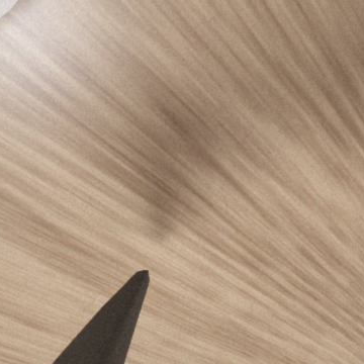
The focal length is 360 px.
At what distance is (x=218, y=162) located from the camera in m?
0.110

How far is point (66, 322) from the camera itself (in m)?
0.151

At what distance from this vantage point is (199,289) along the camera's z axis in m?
0.146

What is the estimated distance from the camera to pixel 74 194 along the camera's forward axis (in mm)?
114

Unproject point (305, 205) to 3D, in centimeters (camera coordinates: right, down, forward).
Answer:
(4.4, 0.9, 12.3)

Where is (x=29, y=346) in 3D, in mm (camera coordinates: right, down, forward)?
(-61, 67, 158)

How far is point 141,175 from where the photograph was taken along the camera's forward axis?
111 millimetres

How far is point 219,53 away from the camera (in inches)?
3.56

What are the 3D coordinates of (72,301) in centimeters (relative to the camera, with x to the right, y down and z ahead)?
(-4.1, 4.5, 14.4)

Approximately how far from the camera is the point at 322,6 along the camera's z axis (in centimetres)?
8.5

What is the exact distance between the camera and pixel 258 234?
5.13 inches

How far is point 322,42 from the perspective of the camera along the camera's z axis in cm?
9.0
